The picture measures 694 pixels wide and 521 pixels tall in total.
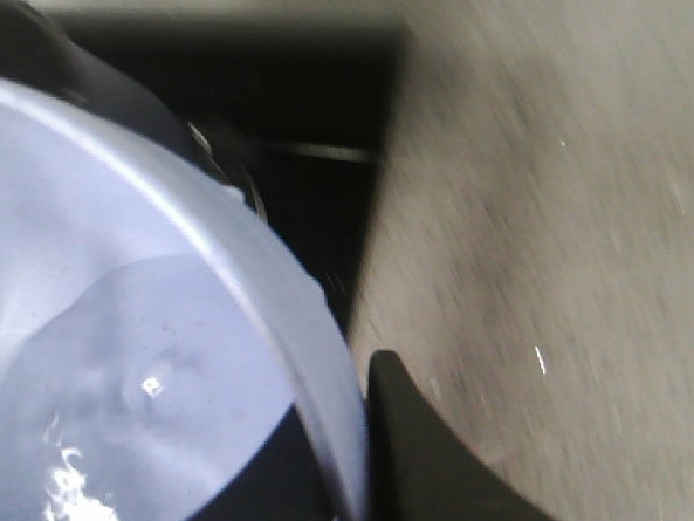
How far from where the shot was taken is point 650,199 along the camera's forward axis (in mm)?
294

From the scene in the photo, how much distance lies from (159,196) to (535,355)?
0.253 metres

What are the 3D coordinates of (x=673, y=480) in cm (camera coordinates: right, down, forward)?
(15.3, 10.3, 27.1)

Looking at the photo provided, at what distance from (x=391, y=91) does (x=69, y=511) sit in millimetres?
283

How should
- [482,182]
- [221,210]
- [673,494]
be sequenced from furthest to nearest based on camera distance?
[482,182]
[673,494]
[221,210]

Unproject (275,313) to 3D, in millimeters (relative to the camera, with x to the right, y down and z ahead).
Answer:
(-11, 8, 89)

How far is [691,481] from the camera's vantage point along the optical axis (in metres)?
0.269

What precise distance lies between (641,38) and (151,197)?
312mm

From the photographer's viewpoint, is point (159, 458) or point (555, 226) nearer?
point (159, 458)

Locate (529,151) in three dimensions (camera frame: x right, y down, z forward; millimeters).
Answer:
(103, -61, 320)

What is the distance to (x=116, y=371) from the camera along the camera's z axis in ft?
0.482

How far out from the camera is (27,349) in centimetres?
15.2

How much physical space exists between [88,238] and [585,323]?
0.795 feet

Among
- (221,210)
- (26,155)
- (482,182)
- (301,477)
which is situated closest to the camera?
(301,477)

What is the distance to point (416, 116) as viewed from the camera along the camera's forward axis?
34.7cm

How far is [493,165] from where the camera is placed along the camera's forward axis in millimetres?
325

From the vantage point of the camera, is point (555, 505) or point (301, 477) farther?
point (555, 505)

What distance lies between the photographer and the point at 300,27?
38.4cm

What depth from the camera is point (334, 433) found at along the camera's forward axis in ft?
0.285

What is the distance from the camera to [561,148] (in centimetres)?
31.4

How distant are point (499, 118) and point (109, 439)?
0.875ft

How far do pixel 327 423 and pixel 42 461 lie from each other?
0.097m

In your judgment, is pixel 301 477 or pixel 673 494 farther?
pixel 673 494
